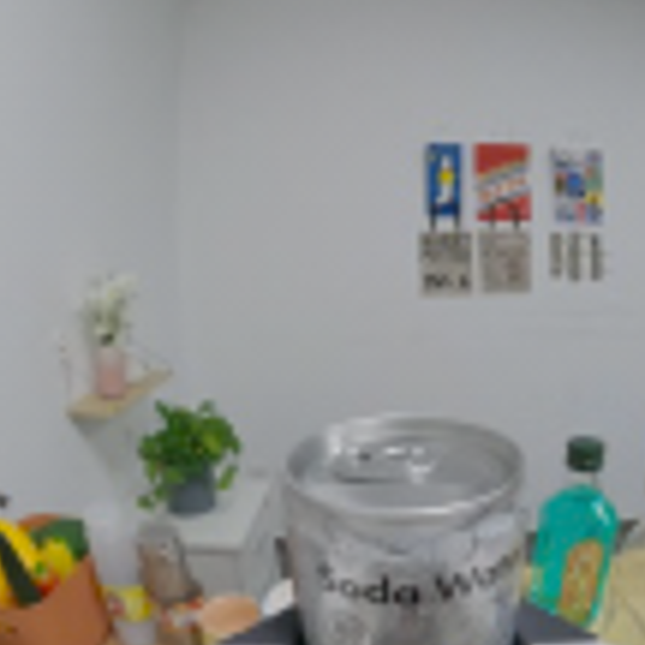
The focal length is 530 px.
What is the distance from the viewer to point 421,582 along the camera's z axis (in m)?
0.09

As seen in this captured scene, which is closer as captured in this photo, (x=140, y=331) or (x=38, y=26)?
(x=38, y=26)

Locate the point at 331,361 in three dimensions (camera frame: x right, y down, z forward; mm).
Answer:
(31, 145, 1958)

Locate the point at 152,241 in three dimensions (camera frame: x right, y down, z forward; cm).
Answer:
(-60.0, -28.3, 174.9)

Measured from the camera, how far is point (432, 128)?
1.79 metres

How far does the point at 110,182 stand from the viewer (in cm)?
143.1

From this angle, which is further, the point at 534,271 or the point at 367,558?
the point at 534,271

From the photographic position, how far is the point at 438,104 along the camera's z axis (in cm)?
177.7

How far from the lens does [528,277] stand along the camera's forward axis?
182.0cm

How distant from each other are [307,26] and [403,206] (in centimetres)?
81.6

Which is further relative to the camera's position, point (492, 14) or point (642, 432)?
point (642, 432)

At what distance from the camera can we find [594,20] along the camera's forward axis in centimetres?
163.8

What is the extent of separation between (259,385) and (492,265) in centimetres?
99.1

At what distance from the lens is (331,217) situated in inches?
74.21

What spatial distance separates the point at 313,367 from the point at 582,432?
110.5 centimetres

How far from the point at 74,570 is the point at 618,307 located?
1.95 meters

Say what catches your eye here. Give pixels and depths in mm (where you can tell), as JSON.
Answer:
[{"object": "silver soda water can", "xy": [409, 612]}, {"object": "small potted plant", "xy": [188, 462], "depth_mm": 1276}, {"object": "green bottle", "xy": [576, 546], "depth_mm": 200}]

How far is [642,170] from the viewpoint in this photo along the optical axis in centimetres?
170.1
